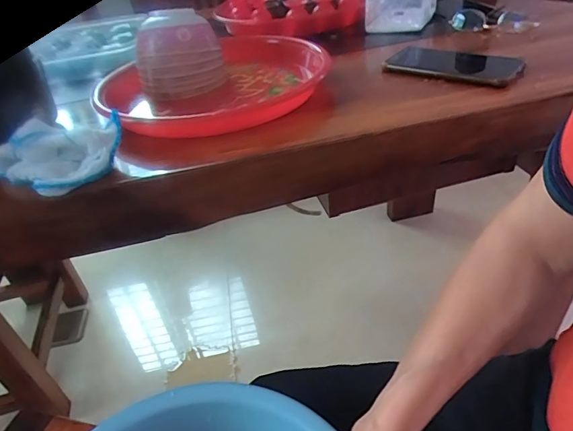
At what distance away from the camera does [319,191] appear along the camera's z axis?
43.9 centimetres

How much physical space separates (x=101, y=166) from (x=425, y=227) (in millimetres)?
1220

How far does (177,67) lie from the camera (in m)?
0.53

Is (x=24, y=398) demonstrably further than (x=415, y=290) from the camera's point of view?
No

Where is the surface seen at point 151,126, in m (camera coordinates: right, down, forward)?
(-0.141, -0.093, 0.430)

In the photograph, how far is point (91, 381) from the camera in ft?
3.50

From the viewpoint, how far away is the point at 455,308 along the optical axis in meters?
0.33

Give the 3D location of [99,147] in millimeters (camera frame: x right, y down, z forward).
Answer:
(-183, -67, 402)

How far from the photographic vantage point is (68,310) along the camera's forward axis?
50.60 inches

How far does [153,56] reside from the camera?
51.9 centimetres

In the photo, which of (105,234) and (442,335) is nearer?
(442,335)

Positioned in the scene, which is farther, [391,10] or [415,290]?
[415,290]

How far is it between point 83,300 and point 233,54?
3.339 feet

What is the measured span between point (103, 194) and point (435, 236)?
4.079 ft

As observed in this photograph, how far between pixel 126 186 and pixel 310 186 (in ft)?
0.60

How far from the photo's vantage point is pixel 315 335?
1253 millimetres

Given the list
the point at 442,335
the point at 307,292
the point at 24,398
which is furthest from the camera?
the point at 307,292

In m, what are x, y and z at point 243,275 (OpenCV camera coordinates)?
(-0.136, 0.189, 1.293)

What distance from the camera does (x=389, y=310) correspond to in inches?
51.45

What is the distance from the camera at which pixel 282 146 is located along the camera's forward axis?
1.343ft

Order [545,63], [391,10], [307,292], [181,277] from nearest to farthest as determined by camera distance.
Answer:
[545,63], [391,10], [307,292], [181,277]

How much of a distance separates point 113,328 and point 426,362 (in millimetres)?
1101

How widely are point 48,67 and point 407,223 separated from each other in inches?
44.06
